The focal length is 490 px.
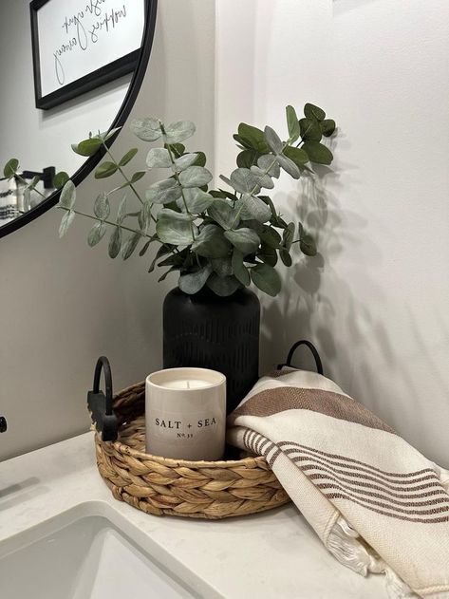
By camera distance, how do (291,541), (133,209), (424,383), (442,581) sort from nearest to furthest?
(442,581), (291,541), (424,383), (133,209)

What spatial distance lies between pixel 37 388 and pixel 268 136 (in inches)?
18.0

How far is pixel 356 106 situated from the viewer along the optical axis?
2.18 feet

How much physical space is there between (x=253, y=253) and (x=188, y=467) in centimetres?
28

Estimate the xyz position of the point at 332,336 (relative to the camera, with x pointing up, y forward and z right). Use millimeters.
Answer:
(-55, 731, 161)

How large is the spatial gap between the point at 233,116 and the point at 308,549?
659 millimetres

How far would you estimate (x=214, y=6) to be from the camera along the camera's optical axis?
838 mm

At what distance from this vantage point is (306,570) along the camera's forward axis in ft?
1.54

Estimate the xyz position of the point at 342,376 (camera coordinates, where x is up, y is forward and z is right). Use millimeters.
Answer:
(-114, 728, 175)

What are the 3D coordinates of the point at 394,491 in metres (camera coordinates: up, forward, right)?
(-0.20, 0.52, 0.18)

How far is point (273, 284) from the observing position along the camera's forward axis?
2.02 feet

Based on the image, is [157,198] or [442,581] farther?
[157,198]

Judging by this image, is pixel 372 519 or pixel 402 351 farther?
pixel 402 351

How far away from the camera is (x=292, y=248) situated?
2.53 feet

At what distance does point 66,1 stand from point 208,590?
0.74 metres

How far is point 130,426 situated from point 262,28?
25.4 inches

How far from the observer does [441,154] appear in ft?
1.93

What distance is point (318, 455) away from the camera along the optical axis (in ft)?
1.72

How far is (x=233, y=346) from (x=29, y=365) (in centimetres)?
28

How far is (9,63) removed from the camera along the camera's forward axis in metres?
0.61

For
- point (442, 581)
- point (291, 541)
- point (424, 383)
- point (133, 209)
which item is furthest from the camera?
point (133, 209)

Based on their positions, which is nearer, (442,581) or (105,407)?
(442,581)

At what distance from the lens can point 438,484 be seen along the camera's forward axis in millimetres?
535
